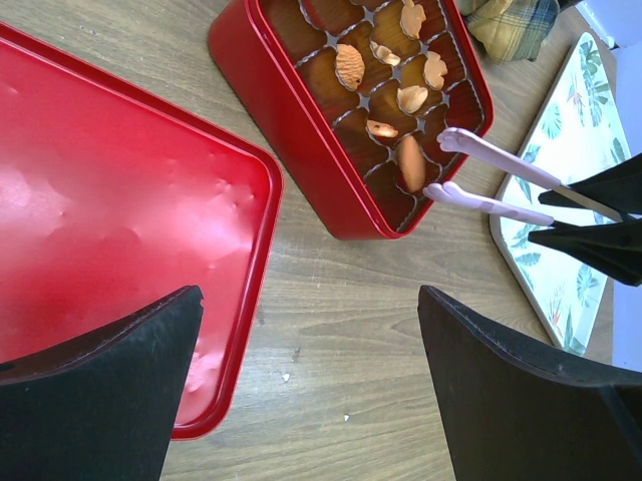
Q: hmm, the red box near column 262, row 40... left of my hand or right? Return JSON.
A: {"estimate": "left"}
